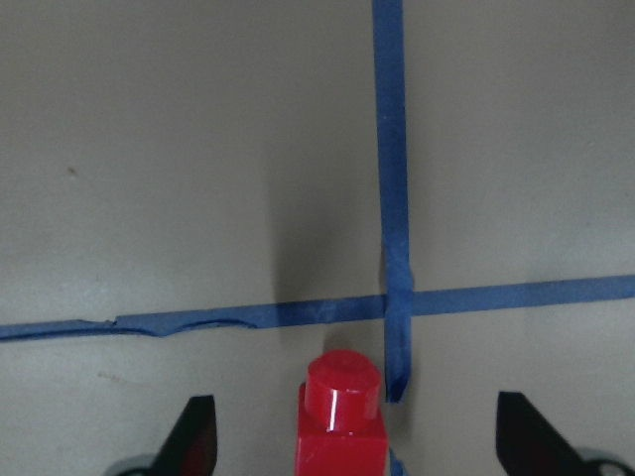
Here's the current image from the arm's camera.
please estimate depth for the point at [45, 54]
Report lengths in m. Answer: approximately 0.151 m
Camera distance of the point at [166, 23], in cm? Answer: approximately 15.0 cm
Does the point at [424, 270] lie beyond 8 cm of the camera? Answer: yes
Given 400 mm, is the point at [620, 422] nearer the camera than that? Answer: yes
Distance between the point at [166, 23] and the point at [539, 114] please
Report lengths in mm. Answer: approximately 132 mm
